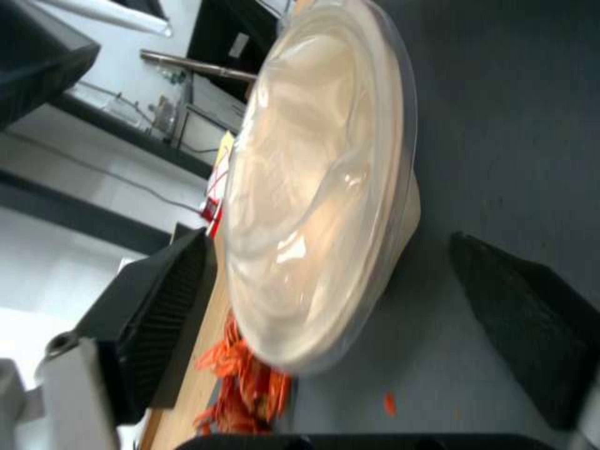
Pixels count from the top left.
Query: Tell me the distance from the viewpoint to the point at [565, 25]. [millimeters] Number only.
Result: 142
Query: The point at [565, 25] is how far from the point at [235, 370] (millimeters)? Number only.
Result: 316
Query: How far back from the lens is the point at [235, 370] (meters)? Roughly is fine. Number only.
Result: 0.31
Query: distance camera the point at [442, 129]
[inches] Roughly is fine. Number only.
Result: 8
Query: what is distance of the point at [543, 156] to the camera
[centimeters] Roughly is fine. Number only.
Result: 13
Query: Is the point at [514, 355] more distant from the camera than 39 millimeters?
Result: yes
